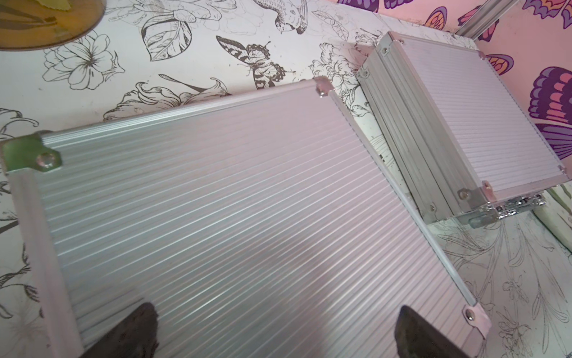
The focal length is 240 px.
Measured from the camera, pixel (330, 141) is 0.22 m away.
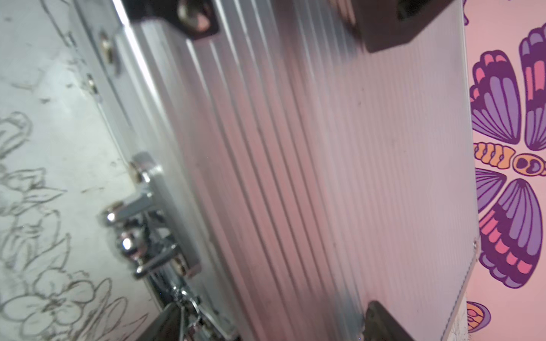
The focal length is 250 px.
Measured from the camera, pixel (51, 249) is 0.09 m away.
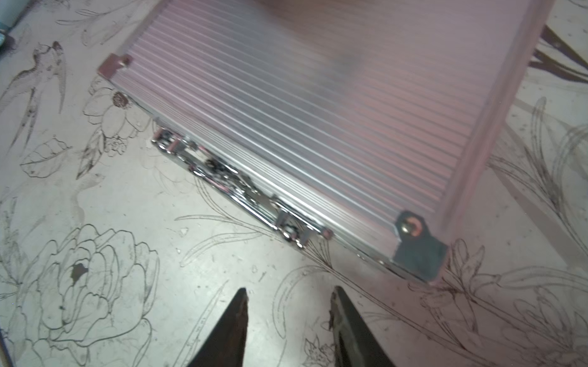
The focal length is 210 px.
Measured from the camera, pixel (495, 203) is 0.14 m away.
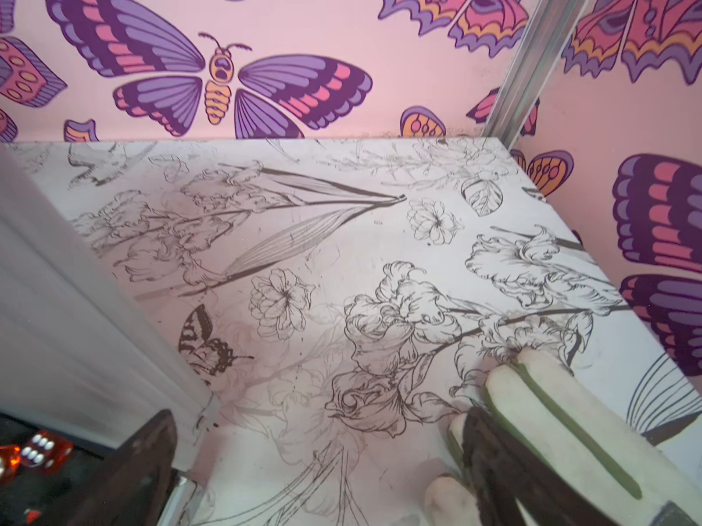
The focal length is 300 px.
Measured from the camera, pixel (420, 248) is 0.30 m away.
